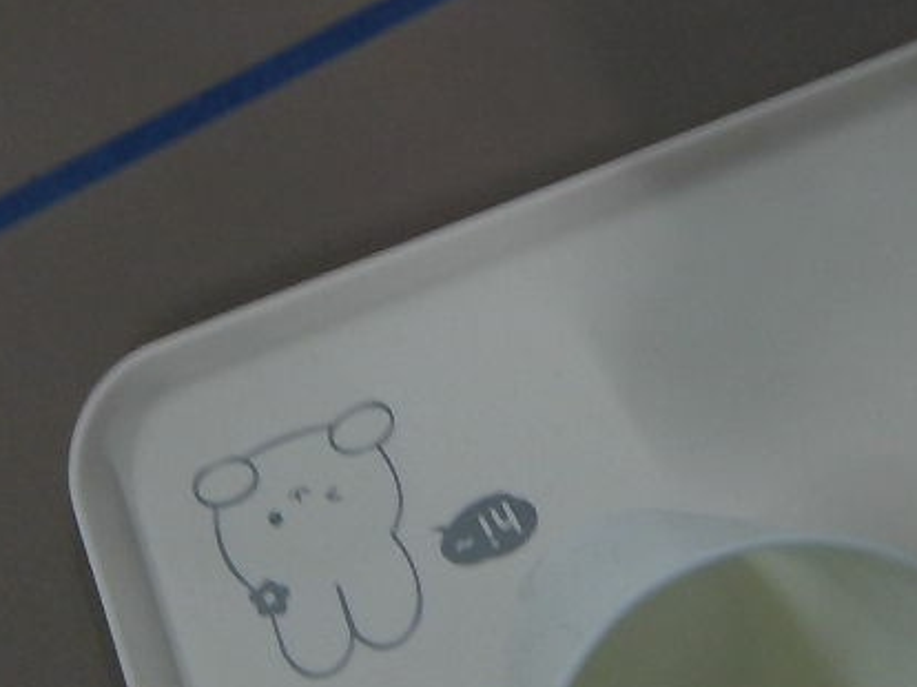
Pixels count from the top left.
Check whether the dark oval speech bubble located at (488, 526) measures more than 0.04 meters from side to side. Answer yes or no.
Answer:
no
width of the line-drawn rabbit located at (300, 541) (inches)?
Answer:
2 inches
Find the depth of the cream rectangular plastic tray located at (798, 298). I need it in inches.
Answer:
12 inches
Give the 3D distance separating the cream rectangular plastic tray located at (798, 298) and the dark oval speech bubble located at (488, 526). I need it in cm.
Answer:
11 centimeters
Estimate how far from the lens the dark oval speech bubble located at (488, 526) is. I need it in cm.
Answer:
29 centimeters
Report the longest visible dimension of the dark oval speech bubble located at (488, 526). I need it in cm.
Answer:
3 centimeters
